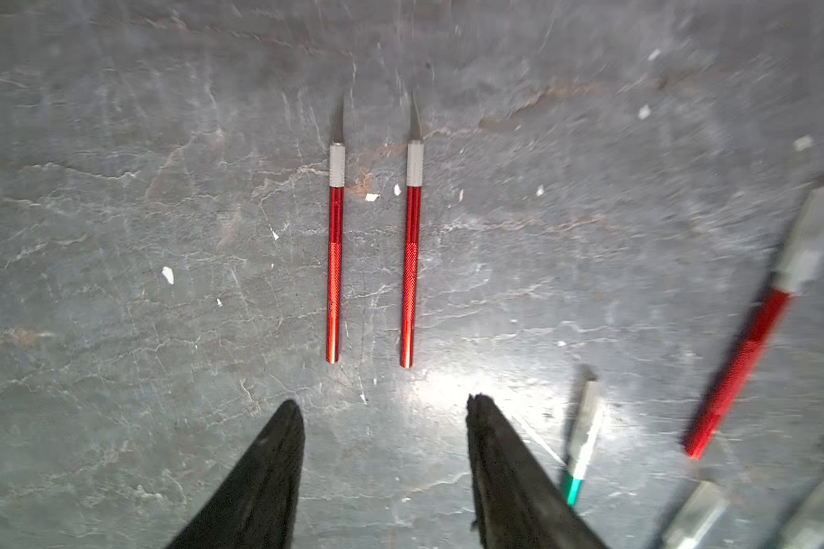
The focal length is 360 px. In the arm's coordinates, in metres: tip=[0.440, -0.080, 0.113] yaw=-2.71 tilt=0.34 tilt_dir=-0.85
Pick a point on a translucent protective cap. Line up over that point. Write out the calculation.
Translucent protective cap: at (705, 506)
Where the gripper would land: (403, 293)
Gap right in the image ≈ 0.166 m
Gap up in the image ≈ -0.112 m
Image right, in the arm's axes = (cos(yaw), sin(yaw)) = (cos(-2.71), sin(-2.71)) = (-0.908, -0.418)
Image up, in the arm's axes = (-sin(yaw), cos(yaw)) = (0.418, -0.908)
Move = gap right × image right + gap up × image up = 0.166 × (-0.908, -0.418) + (-0.112) × (0.418, -0.908) = (-0.198, 0.032) m
Target = tip + move = (0.440, -0.080) + (-0.198, 0.032) = (0.242, -0.048) m
Length of the move = √((-0.198)² + 0.032²) = 0.201 m
Lined up already (within 0.02 m)? 0.201 ≥ 0.02, so no
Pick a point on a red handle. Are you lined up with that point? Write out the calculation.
Red handle: at (768, 317)
Where the gripper would land: (403, 293)
Gap right in the image ≈ 0.177 m
Gap up in the image ≈ -0.005 m
Image right, in the arm's axes = (cos(yaw), sin(yaw)) = (cos(-2.71), sin(-2.71)) = (-0.908, -0.418)
Image up, in the arm's axes = (-sin(yaw), cos(yaw)) = (0.418, -0.908)
Move = gap right × image right + gap up × image up = 0.177 × (-0.908, -0.418) + (-0.005) × (0.418, -0.908) = (-0.163, -0.069) m
Target = tip + move = (0.440, -0.080) + (-0.163, -0.069) = (0.277, -0.149) m
Length of the move = √((-0.163)² + (-0.069)²) = 0.177 m
Lined up (within 0.02 m)? 0.177 ≥ 0.02, so no
